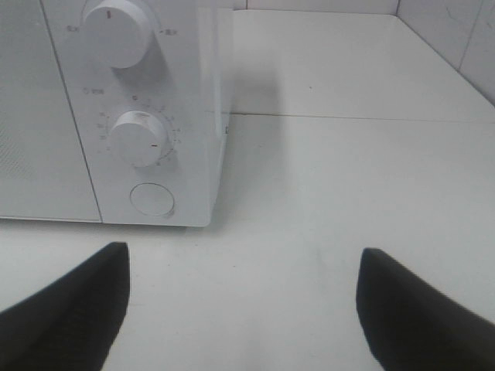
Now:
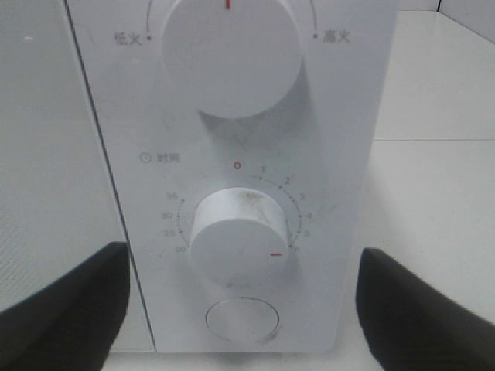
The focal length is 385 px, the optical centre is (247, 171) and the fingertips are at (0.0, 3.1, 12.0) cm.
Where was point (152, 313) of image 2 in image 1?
[98, 193]
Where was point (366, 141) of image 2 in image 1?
[197, 86]
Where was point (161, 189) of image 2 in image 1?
[95, 110]
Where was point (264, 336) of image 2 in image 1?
[167, 212]
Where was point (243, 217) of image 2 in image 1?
[134, 122]
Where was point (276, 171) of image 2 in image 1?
[156, 102]
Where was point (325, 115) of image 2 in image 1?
[175, 72]
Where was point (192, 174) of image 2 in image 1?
[111, 101]
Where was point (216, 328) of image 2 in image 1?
[137, 205]
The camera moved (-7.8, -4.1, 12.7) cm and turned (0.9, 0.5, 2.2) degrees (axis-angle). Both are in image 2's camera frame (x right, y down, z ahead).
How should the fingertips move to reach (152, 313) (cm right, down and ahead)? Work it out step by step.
Match in image 1: (98, 193)
Lens distortion: small
Without the rotation = (98, 193) rotated by (-0.9, -0.5, -2.2) degrees = (95, 205)
Disparity in y = 205 - 313 = -108 px
Pixels from centre = 205 - 171 = 34 px
Depth = (focal length · move down - pixels from centre · move ahead) / disparity = (385 · (-4.1) - 34 · 12.7) / (-108) = (-1578.5 - 431.8) / (-108) = -2010.3 / (-108) = 18.6 cm
Right of the camera = (x - centre x) · depth / focal length = (152 - 247) · 18.6 / 385 = -4.6 cm
Down from the camera = (y - centre y) · depth / focal length = (313 - 171) · 18.6 / 385 = 6.9 cm
Offset = (right, down, depth) - fingertips = (-4.6, 6.9, 18.6) - (0.0, 3.1, 12.0) = (-4.6, 3.8, 6.6) cm
Would the fingertips close on that exact spot? no
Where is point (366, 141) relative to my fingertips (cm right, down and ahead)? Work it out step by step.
Match in image 1: (197, 86)
Lens distortion: small
Without the rotation = (197, 86) rotated by (-0.9, -0.5, -2.2) degrees = (191, 94)
Disparity in x = 191 - 366 = -175 px
Pixels from centre = 191 - 247 = -56 px
Depth = (focal length · move right - pixels from centre · move ahead) / disparity = (385 · (-7.8) - (-56) · 12.7) / (-175) = (-3003 - (-711.2)) / (-175) = -2291.8 / (-175) = 13.1 cm
Right of the camera = (x - centre x) · depth / focal length = (366 - 247) · 13.1 / 385 = 4.0 cm
Down from the camera = (y - centre y) · depth / focal length = (141 - 171) · 13.1 / 385 = -1.0 cm
Offset = (right, down, depth) - fingertips = (4.0, -1.0, 13.1) - (0.0, 3.1, 12.0) = (4.0, -4.1, 1.1) cm
Would the fingertips close on that exact spot? no
